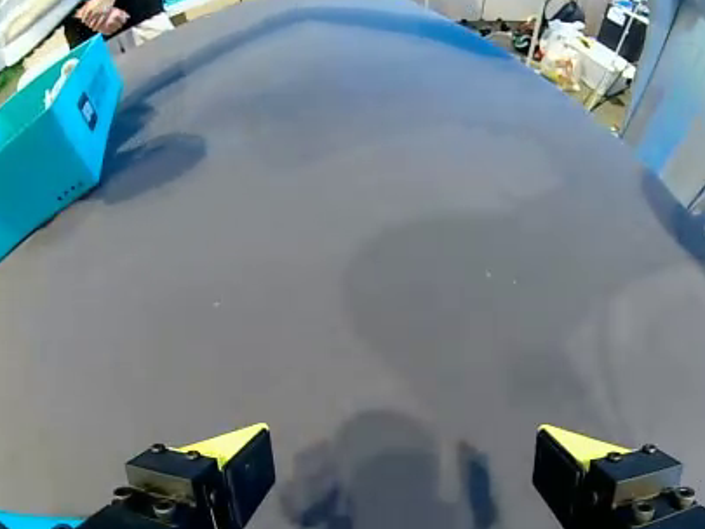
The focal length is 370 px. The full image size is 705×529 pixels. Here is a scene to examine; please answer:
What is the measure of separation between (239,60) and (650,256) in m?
0.660

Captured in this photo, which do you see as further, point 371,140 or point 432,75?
point 432,75

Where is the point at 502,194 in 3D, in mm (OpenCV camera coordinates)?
(139, -69, 322)

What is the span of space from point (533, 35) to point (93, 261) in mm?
2575

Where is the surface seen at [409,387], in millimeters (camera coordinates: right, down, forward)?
(38, 83, 237)

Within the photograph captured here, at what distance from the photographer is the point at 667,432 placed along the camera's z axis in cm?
18.3

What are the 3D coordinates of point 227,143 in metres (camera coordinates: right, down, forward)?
(-0.153, -0.145, 0.408)

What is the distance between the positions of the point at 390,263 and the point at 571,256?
15.9cm

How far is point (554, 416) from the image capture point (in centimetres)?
21.0

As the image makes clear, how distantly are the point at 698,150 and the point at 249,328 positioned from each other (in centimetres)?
79.5

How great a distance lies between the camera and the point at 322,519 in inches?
7.63

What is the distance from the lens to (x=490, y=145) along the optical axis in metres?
0.363

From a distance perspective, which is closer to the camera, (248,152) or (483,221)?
(483,221)

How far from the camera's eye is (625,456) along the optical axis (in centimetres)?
6.0

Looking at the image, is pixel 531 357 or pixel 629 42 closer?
pixel 531 357

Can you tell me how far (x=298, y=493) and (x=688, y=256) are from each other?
1.385 feet

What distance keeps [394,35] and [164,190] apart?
0.446 meters

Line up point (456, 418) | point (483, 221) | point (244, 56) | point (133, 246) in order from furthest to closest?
1. point (244, 56)
2. point (133, 246)
3. point (483, 221)
4. point (456, 418)

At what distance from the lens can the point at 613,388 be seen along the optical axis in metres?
0.212

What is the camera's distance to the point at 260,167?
0.374 metres

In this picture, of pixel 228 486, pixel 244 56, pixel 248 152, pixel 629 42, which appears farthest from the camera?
pixel 629 42

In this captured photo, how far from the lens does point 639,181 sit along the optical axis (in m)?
0.323

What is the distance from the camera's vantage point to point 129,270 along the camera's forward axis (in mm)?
321
